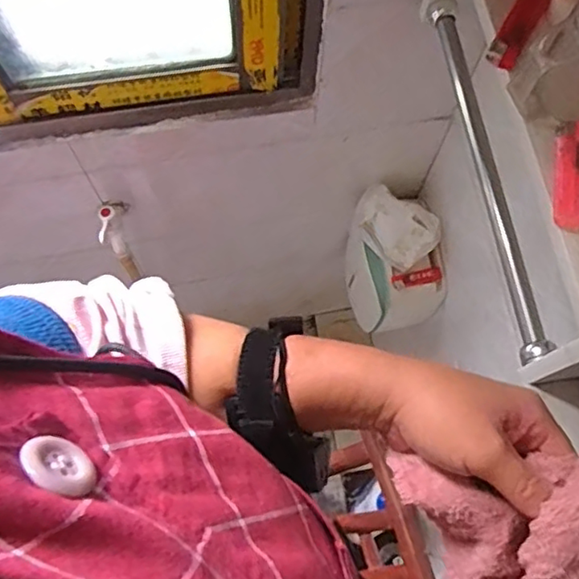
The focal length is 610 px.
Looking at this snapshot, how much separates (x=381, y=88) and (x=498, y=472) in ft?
1.915

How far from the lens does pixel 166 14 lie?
0.669 metres

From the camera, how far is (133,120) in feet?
2.548

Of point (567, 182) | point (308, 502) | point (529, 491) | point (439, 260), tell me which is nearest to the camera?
point (308, 502)

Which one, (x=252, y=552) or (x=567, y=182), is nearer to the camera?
(x=252, y=552)

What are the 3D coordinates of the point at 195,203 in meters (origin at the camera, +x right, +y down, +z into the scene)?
(-0.152, -0.140, 0.985)

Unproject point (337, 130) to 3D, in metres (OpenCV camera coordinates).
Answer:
(0.068, -0.225, 0.854)

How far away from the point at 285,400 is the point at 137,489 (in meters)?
0.166

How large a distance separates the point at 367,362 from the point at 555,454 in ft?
0.388

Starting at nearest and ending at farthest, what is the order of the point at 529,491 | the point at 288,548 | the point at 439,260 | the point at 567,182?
the point at 288,548, the point at 529,491, the point at 567,182, the point at 439,260

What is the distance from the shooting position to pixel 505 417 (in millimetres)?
332

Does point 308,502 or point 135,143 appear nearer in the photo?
point 308,502

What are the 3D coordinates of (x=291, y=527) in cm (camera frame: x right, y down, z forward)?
(0.1, 9.4, 24.1)

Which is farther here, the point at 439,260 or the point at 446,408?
the point at 439,260

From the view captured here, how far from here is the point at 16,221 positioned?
2.818 ft

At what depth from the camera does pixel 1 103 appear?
713 millimetres

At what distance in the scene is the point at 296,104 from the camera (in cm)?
78.7

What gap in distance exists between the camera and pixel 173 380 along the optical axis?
260 millimetres

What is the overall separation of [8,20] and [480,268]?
0.751 m

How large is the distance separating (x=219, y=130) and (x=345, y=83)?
0.588 feet

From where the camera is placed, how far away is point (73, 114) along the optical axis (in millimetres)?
751

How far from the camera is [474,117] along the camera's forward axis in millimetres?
580

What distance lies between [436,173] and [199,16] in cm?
48.8
